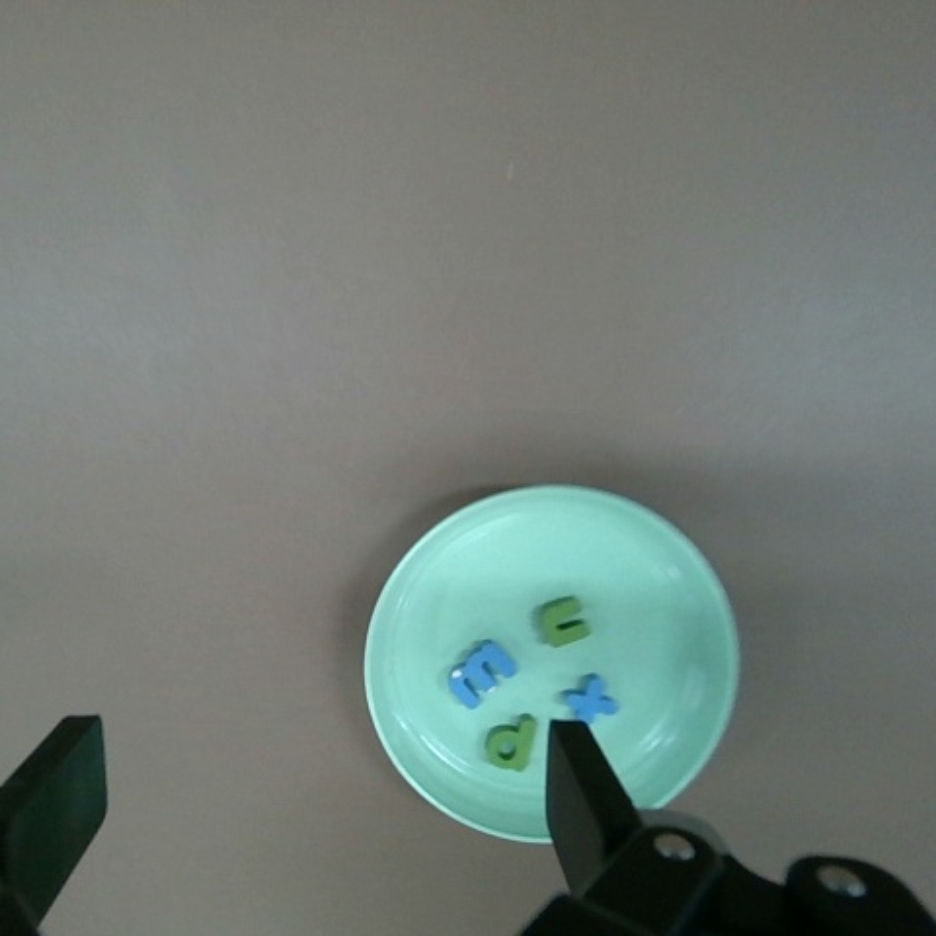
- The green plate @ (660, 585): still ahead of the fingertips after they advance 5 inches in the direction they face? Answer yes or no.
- Yes.
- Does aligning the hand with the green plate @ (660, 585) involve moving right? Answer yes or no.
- Yes.
